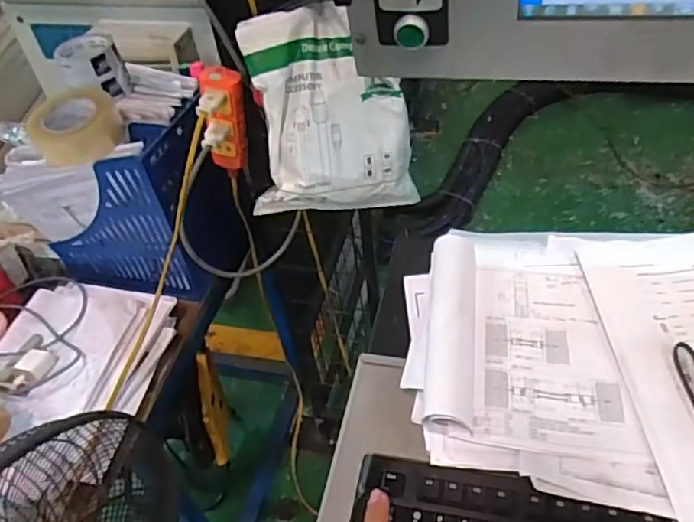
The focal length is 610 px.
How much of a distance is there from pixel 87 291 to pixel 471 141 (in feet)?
6.410

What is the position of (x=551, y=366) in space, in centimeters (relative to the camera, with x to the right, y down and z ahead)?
(19.0, 9.8, 56.8)

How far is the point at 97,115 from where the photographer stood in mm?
930

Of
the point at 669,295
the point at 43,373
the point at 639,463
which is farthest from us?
the point at 43,373

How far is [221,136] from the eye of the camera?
36.89 inches

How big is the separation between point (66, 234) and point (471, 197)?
1730mm

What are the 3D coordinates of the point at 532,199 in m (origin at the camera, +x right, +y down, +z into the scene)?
(0.760, -0.252, 2.505)

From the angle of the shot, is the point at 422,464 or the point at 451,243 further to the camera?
the point at 451,243

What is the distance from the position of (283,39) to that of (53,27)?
1.397m

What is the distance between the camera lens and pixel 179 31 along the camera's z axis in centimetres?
167.0

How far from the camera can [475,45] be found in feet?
1.956

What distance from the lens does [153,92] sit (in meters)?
1.063

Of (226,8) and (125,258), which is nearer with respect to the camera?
(226,8)

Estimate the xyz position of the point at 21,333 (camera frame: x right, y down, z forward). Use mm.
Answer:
(-541, 120, 1031)

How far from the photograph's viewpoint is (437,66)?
23.10 inches

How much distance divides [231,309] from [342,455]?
1.620 meters

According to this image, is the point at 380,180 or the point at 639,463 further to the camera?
the point at 380,180

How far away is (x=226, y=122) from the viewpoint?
93.3 cm

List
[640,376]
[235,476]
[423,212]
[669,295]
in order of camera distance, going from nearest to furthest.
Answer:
[640,376], [669,295], [235,476], [423,212]

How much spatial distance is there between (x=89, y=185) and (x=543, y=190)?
6.593 ft

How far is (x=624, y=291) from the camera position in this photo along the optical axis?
24.38 inches

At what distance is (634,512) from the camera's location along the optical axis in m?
0.471

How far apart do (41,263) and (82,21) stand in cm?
96.5
